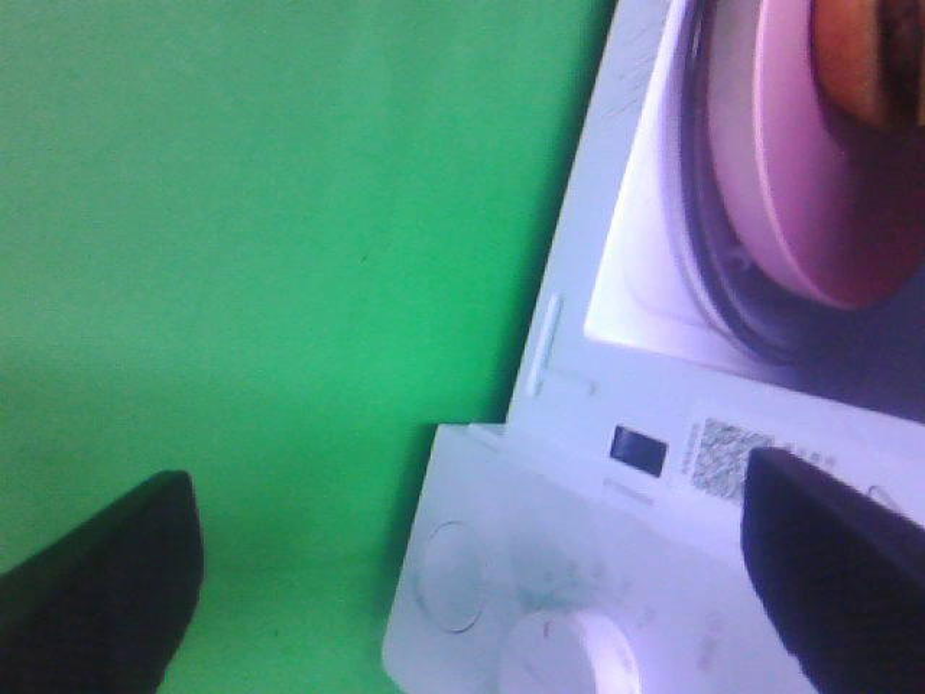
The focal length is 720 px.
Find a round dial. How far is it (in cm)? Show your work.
Location: (570, 657)
Edges: (503, 652), (630, 652)
Size in pixels = 630 - 503 = 127 px
Physical size ≈ 3.5 cm
Depth = focal length × physical size / size in pixels = 720 × 3.5 / 127 = 19.8 cm
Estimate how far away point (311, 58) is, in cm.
22.4
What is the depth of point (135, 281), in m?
0.21
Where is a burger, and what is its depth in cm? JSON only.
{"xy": [867, 60], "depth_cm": 29.0}
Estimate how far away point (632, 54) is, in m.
0.26
